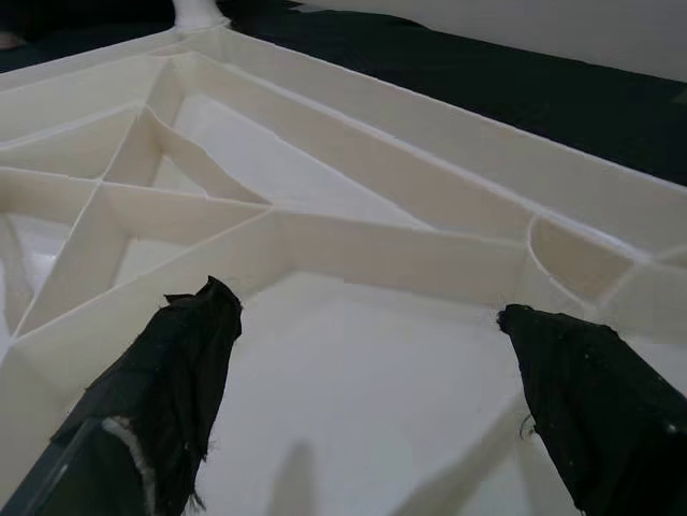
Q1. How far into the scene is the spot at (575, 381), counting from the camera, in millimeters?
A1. approximately 74 millimeters

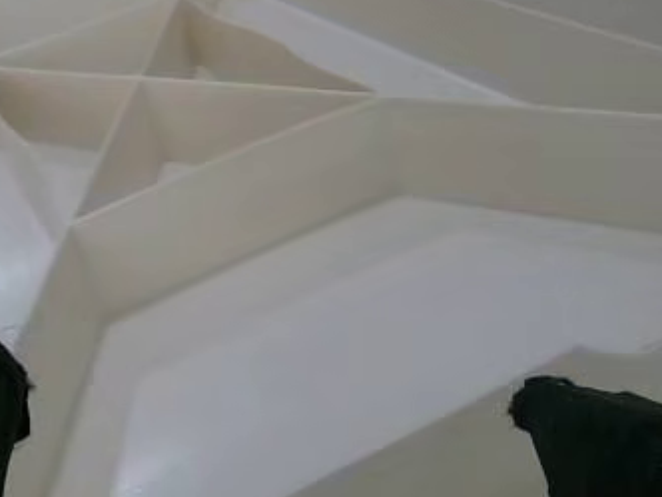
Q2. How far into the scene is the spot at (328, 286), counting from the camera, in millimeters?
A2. approximately 203 millimeters

